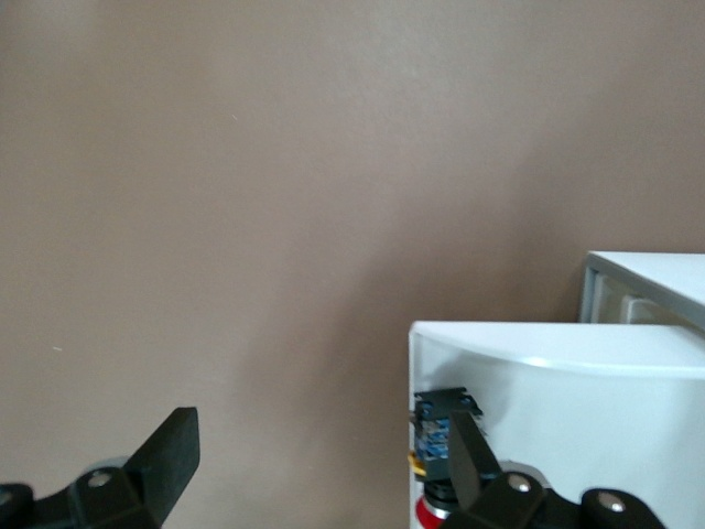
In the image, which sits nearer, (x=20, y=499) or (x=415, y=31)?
(x=20, y=499)

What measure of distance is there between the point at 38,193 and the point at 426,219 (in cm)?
38.9

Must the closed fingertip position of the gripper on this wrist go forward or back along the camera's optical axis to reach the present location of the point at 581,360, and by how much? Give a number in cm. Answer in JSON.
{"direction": "forward", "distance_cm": 2.4}

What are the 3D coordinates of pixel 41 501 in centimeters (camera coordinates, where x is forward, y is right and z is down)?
(10.5, -7.8, 5.9)

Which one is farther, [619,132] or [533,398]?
[619,132]

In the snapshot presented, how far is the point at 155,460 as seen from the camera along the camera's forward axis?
0.117 meters

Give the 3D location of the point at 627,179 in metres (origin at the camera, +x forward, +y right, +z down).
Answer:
(0.350, 0.225, -0.072)

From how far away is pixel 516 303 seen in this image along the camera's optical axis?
0.387 m

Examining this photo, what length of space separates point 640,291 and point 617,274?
3.8 centimetres

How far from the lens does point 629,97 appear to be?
33.6 cm

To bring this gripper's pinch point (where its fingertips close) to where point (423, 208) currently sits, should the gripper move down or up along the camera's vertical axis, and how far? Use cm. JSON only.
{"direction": "up", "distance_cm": 11.1}

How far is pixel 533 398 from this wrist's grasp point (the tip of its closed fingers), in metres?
0.138

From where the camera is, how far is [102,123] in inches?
15.76

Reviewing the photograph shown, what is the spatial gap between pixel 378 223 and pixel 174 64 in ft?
0.758

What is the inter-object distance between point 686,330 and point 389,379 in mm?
257

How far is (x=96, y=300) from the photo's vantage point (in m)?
0.447

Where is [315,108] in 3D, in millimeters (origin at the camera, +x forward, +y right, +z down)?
(371, -35, -138)

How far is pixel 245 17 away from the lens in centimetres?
36.1

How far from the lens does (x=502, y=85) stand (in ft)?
1.136

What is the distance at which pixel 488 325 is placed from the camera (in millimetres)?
236

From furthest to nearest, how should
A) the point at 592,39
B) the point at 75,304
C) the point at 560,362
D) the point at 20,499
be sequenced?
the point at 75,304
the point at 592,39
the point at 560,362
the point at 20,499

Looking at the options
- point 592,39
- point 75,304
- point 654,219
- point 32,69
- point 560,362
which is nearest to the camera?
point 560,362

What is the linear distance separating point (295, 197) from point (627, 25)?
11.74 inches

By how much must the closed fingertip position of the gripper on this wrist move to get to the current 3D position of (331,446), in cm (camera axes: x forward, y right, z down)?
(28.7, -1.5, 13.2)

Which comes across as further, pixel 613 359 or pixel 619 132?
pixel 619 132

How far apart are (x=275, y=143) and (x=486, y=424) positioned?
285 mm

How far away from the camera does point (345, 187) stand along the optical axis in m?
0.384
